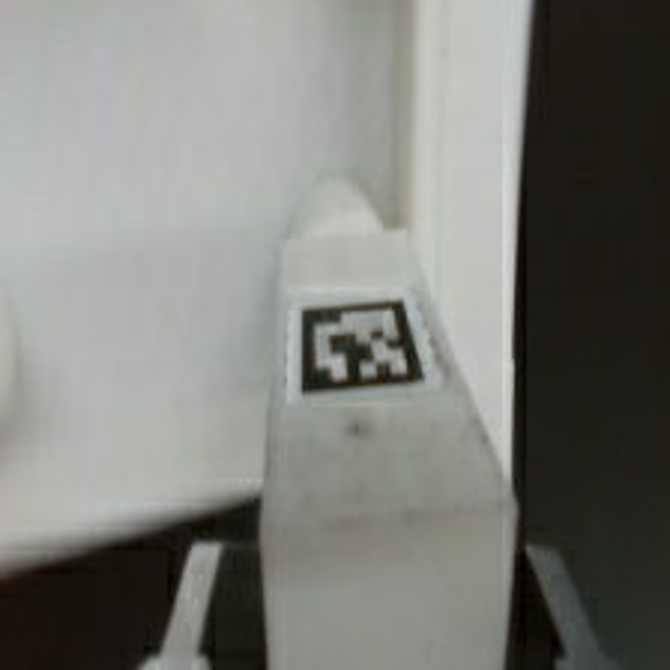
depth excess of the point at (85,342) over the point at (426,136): 0.029 m
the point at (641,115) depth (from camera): 0.149 m
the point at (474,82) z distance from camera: 0.115 m
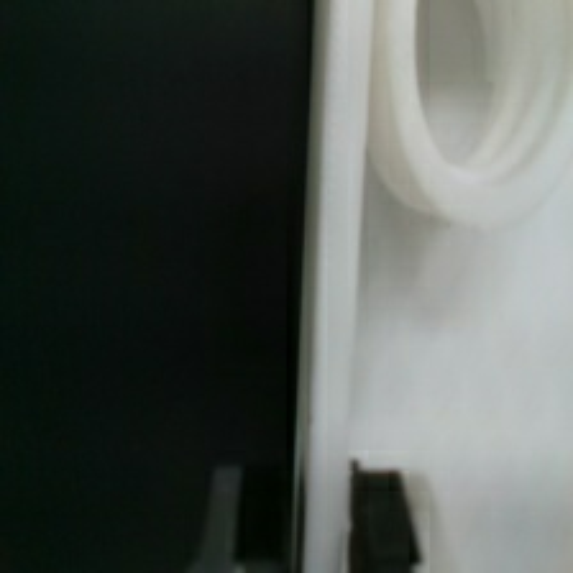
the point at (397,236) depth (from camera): 0.094 m
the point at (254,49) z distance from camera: 0.089 m
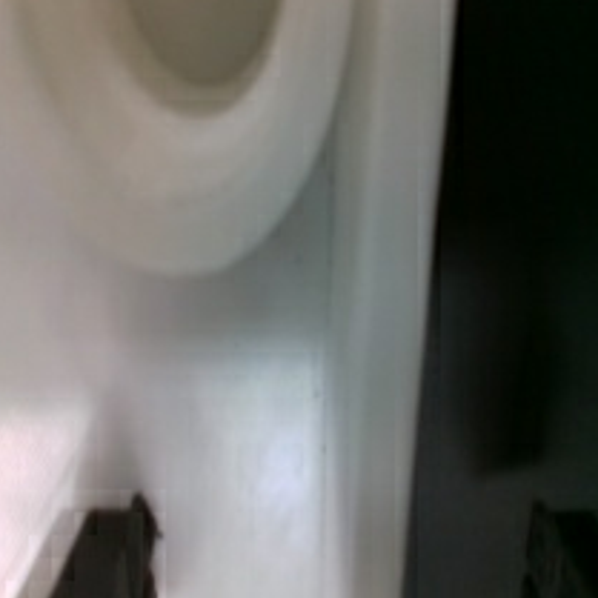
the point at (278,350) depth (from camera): 0.089 m
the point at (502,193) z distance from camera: 0.089 m
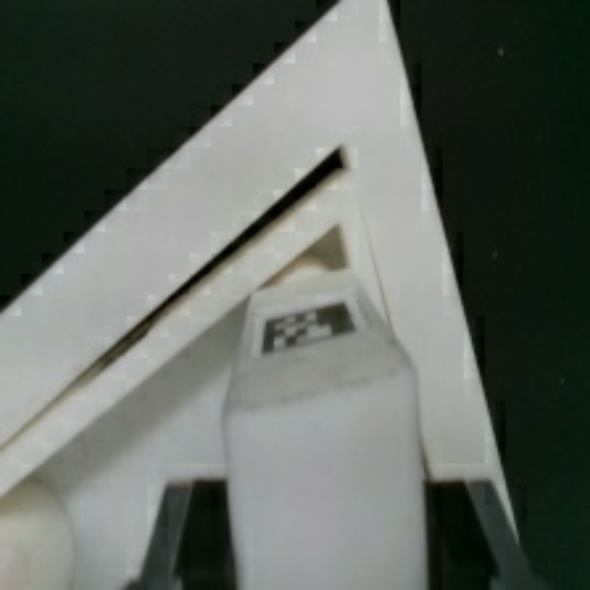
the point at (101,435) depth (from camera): 0.156 m
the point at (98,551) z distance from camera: 0.161 m
